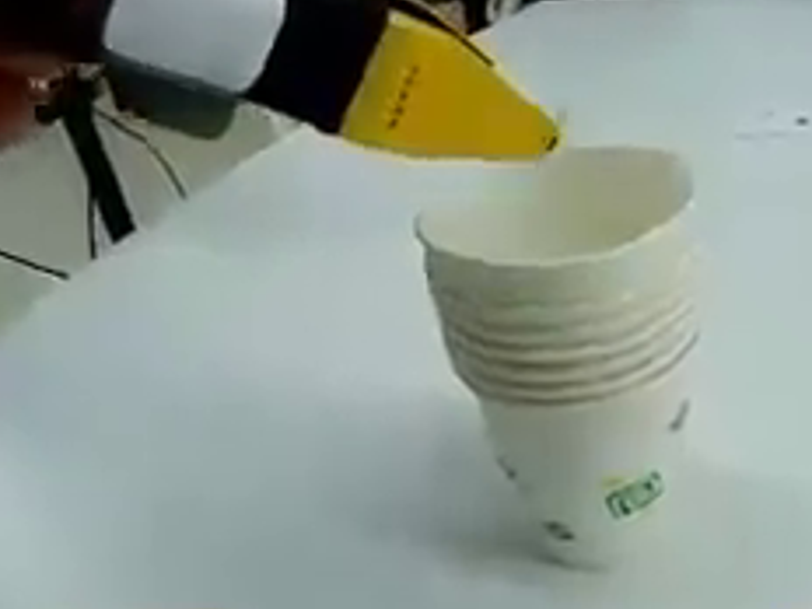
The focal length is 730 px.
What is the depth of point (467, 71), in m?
0.163
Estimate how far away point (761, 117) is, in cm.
55.8
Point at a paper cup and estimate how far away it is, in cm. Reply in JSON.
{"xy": [596, 470], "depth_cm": 20.8}
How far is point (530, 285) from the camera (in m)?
0.177
